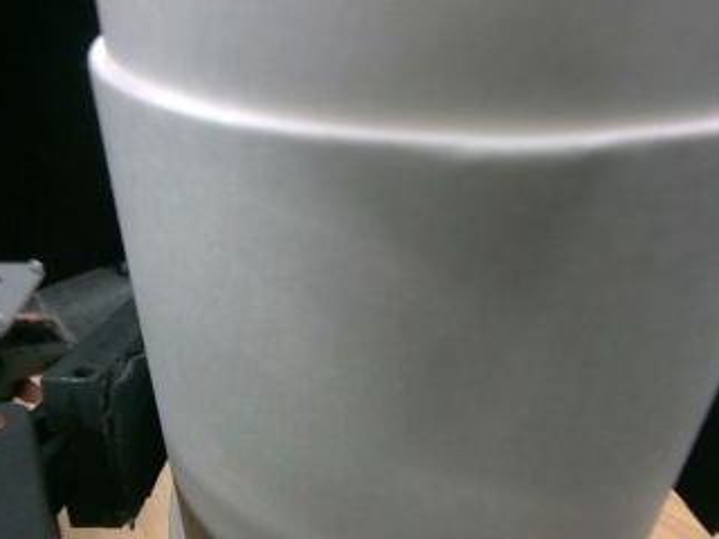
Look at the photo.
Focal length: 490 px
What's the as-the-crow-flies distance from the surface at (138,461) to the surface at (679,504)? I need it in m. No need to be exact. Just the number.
0.42
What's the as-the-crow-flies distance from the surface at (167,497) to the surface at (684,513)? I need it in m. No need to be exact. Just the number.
0.38
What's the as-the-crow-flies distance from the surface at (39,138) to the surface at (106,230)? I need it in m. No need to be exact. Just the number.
0.32
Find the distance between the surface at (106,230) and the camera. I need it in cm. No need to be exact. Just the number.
145
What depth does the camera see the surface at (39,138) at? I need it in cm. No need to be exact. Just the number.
121
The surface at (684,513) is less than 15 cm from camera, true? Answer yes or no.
No
